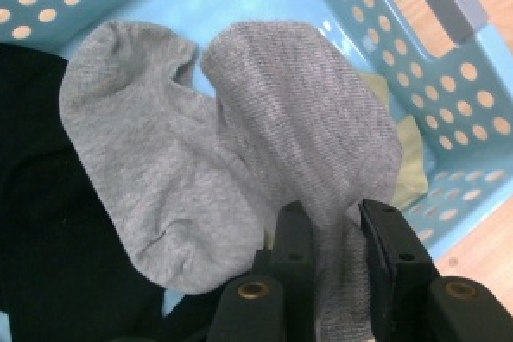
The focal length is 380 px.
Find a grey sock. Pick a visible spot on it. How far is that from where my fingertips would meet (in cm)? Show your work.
Where the fingertips would meet: pixel (332, 232), depth ≈ 11.4 cm
Grey sock: pixel (139, 120), depth ≈ 19.4 cm
Forward = object depth - fingertip depth = 19.4 - 11.4 = 8.0 cm
Right of the fingertips ≈ -9.4 cm
Down from the fingertips ≈ -5.3 cm
Total distance = √(forward² + right² + down²) = √(8.0² + (-9.4)² + (-5.3)²) = 13.4 cm
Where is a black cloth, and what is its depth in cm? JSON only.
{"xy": [30, 253], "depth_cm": 19.3}
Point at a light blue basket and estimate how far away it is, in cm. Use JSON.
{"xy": [463, 90], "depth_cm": 18.3}
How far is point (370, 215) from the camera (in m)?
0.098
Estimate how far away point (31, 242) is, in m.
0.193
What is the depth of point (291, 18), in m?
0.224
